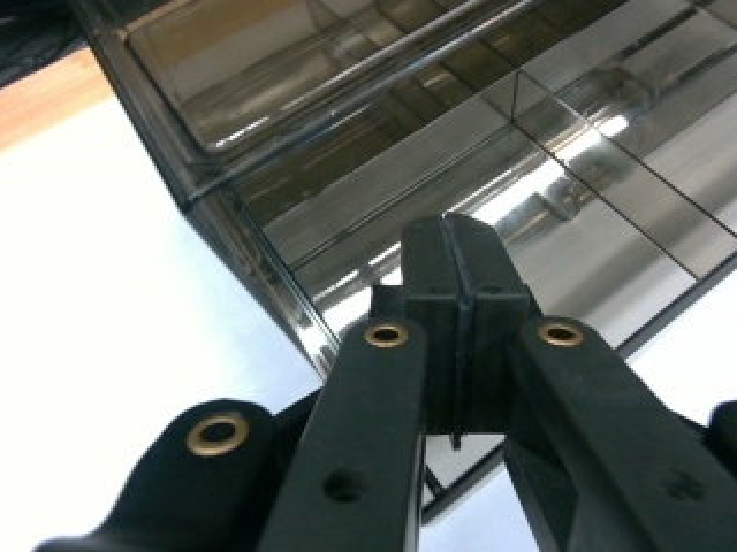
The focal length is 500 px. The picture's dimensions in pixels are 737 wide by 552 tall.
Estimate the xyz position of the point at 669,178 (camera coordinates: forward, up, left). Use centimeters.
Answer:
(19.6, 4.0, -12.4)

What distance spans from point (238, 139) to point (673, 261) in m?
0.16

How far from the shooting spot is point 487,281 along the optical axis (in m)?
0.09

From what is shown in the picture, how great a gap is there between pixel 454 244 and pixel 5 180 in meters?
0.27

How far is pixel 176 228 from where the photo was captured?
9.11 inches

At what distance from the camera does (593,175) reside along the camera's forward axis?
0.20 metres

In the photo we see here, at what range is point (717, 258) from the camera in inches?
6.89

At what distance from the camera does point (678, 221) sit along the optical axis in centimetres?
18.6

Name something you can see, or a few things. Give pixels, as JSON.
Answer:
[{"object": "box wall", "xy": [266, 265]}]

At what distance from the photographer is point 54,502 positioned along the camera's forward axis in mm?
177

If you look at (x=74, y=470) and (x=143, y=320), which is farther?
(x=143, y=320)

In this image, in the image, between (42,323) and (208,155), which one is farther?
(42,323)

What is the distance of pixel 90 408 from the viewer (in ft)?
0.63

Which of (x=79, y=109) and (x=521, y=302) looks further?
(x=79, y=109)

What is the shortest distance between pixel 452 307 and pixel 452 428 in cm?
2.4

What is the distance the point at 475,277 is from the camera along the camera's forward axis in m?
0.09

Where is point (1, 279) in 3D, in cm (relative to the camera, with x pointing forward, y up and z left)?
(23.5, -0.2, 16.4)

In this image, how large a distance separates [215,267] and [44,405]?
0.08 meters
